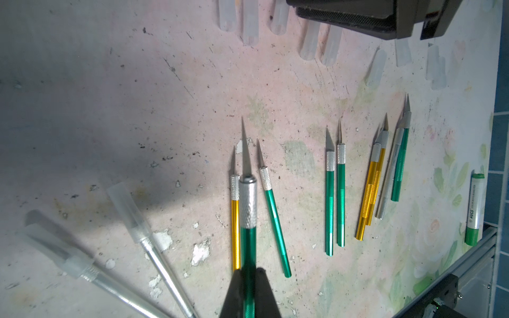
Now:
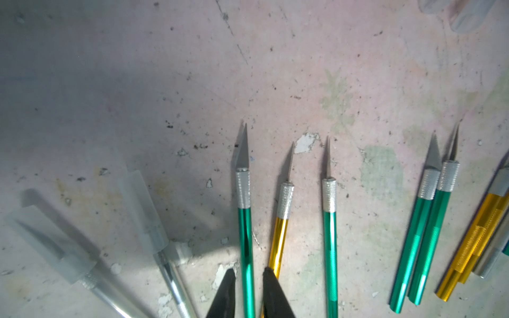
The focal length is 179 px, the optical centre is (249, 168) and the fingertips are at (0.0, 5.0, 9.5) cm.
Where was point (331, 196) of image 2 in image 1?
[266, 179]
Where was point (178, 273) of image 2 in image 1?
[163, 257]
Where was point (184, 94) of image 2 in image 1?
[150, 123]
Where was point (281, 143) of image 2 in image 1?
[226, 148]
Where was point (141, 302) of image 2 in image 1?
[135, 288]
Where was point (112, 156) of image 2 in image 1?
[99, 175]
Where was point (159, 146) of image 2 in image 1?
[136, 162]
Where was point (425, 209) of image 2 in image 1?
[332, 178]
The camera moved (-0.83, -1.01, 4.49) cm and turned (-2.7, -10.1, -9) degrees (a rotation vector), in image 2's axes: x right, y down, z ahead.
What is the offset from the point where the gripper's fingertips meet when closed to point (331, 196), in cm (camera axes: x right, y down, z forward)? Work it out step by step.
In image 1: (266, 179)
Lens distortion: small
Without the rotation = (266, 179) rotated by (2.7, 10.1, 9) degrees = (297, 176)
Shift in x = 297 - 331 = -34 px
Pixels from centre = 297 - 249 = 48 px
Depth = (focal length × move right - pixels from centre × move ahead) / shift = (179 × (-0.83) - 48 × 4.49) / (-34) = (-148.57 - 215.52) / (-34) = -364.09 / (-34) = 10.7 cm
Right of the camera = (x - centre x) × depth / focal length = (331 - 249) × 10.7 / 179 = 4.9 cm
Down from the camera = (y - centre y) × depth / focal length = (196 - 168) × 10.7 / 179 = 1.7 cm
From the fingertips = (right, down, depth) - fingertips = (4.9, 1.7, 10.7) - (0.0, 5.0, 9.5) = (4.9, -3.3, 1.2) cm
Is that point where the fingertips would close? no
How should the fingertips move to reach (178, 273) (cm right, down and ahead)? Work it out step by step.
In image 1: (163, 257)
Lens distortion: small
Without the rotation = (163, 257) rotated by (2.7, 10.1, 9) degrees = (190, 230)
Shift in y = 230 - 273 = -43 px
Pixels from centre = 230 - 168 = 62 px
Depth = (focal length × move down - pixels from centre × move ahead) / shift = (179 × (-1.01) - 62 × 4.49) / (-43) = (-180.79 - 278.38) / (-43) = -459.17 / (-43) = 10.7 cm
Right of the camera ≈ -4.3 cm
Down from the camera ≈ 5.8 cm
From the fingertips = (right, down, depth) - fingertips = (-4.3, 5.8, 10.7) - (0.0, 5.0, 9.5) = (-4.3, 0.8, 1.2) cm
Is that point where the fingertips would close? maybe
